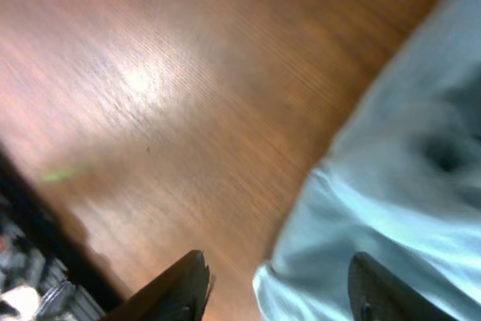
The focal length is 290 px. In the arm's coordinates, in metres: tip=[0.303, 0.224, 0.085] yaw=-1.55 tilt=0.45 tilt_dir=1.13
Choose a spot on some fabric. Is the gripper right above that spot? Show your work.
Fabric: at (433, 193)
Going straight down, the gripper lands at: (318, 209)
Error right in the image ≈ 0.047 m
Error up in the image ≈ 0.016 m
Image right, in the arm's axes = (cos(yaw), sin(yaw)) = (cos(-1.55), sin(-1.55)) = (0.021, -1.000)
Image up, in the arm's axes = (-sin(yaw), cos(yaw)) = (1.000, 0.021)
Move = error right * image right + error up * image up = 0.047 * (0.021, -1.000) + 0.016 * (1.000, 0.021) = (0.017, -0.047) m
Target = tip + move = (0.303, 0.224) + (0.017, -0.047) = (0.320, 0.177) m
Distance to move = sqrt(0.017^2 + (-0.047)^2) = 0.050 m
Lined up (within 0.02 m)? 0.050 >= 0.02, so no
